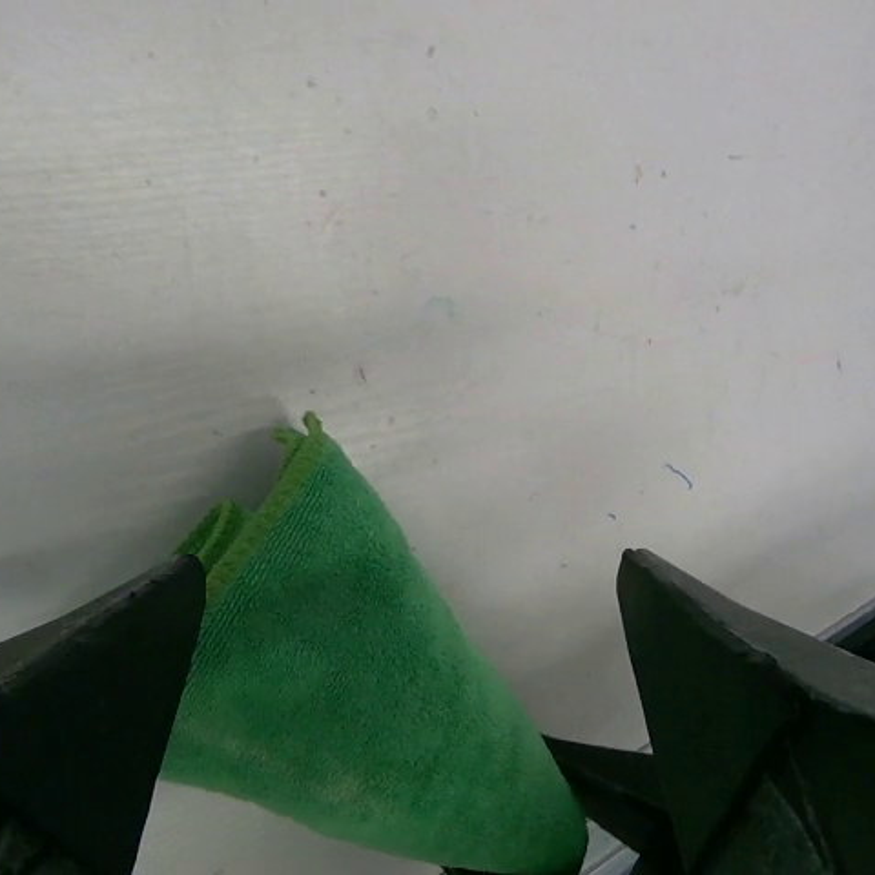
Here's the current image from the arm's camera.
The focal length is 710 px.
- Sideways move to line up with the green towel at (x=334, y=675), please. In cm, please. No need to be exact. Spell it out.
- Two centimetres left.
